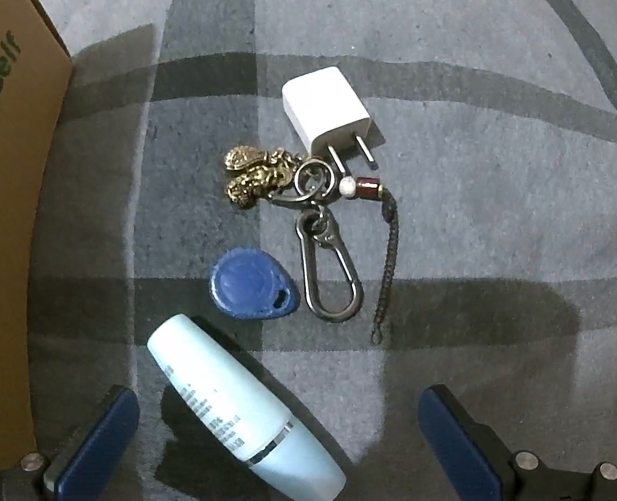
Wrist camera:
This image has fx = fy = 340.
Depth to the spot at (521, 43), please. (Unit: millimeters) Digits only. 166
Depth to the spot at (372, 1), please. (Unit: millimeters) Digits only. 168
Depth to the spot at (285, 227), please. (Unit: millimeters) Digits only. 137
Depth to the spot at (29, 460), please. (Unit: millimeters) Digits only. 52
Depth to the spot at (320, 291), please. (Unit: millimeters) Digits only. 132
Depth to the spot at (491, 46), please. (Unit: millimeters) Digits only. 163
